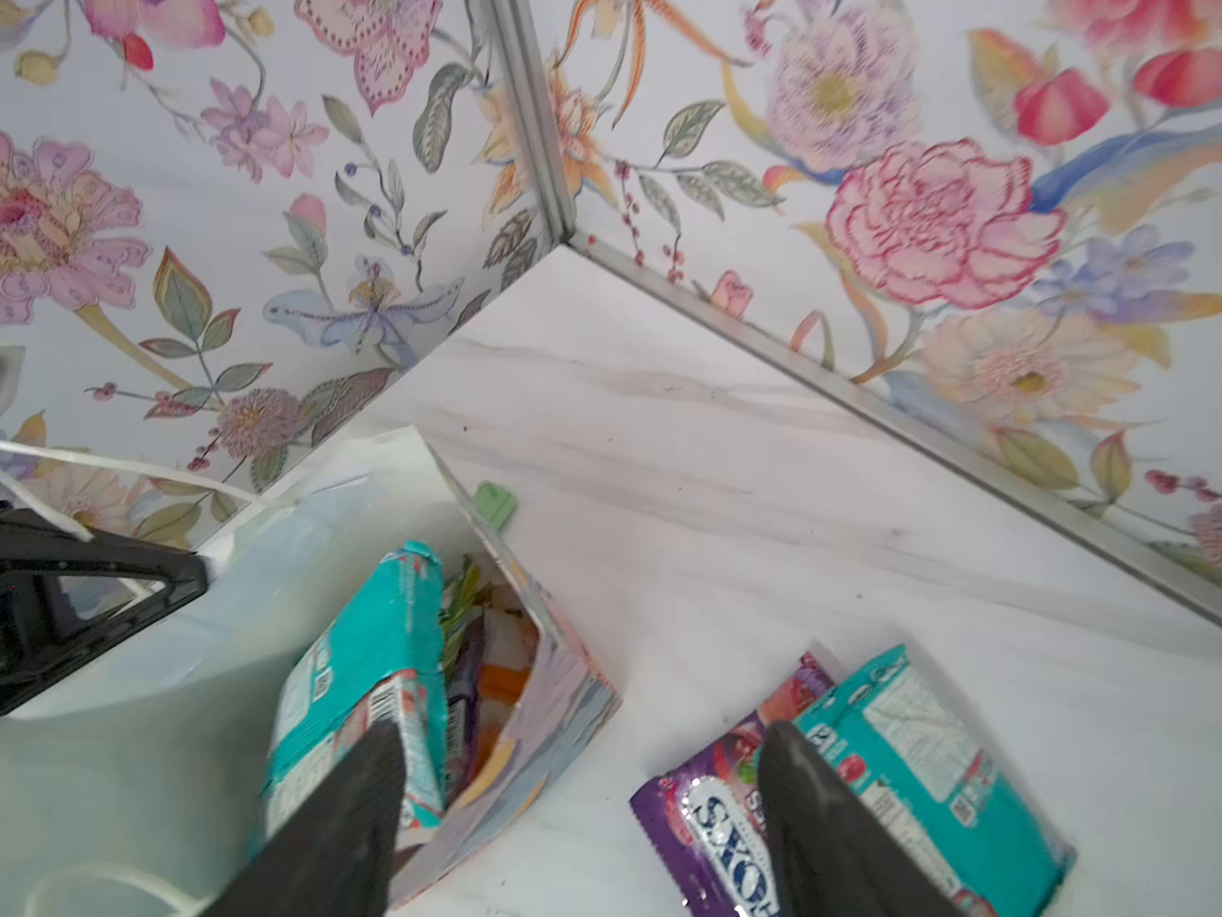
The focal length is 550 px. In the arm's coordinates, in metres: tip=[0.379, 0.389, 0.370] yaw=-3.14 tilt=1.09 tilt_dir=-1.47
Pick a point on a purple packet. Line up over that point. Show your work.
Purple packet: pixel (699, 805)
Where the gripper would land: (659, 823)
Gap right in the picture ≈ 0.027 m
Gap up in the picture ≈ 0.009 m
Picture right, in the arm's axes = (cos(yaw), sin(yaw)) = (cos(-3.14), sin(-3.14)) = (-1.000, -0.002)
Picture up, in the arm's axes = (-sin(yaw), cos(yaw)) = (0.002, -1.000)
Move = gap right * picture right + gap up * picture up = 0.027 * (-1.000, -0.002) + 0.009 * (0.002, -1.000) = (-0.027, -0.009) m
New position = tip + move = (0.379, 0.389) + (-0.027, -0.009) = (0.352, 0.380) m
Length of the move = sqrt((-0.027)^2 + (-0.009)^2) = 0.028 m
Lined up already (within 0.02 m)? 0.028 >= 0.02, so no
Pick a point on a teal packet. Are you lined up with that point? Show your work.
Teal packet: pixel (900, 747)
Where the gripper would land: (659, 823)
Gap right in the picture ≈ 0.155 m
Gap up in the picture ≈ 0.036 m
Picture right, in the arm's axes = (cos(yaw), sin(yaw)) = (cos(-3.14), sin(-3.14)) = (-1.000, -0.002)
Picture up, in the arm's axes = (-sin(yaw), cos(yaw)) = (0.002, -1.000)
Move = gap right * picture right + gap up * picture up = 0.155 * (-1.000, -0.002) + 0.036 * (0.002, -1.000) = (-0.155, -0.036) m
New position = tip + move = (0.379, 0.389) + (-0.155, -0.036) = (0.224, 0.353) m
Length of the move = sqrt((-0.155)^2 + (-0.036)^2) = 0.159 m
Lined up (within 0.02 m)? 0.159 >= 0.02, so no
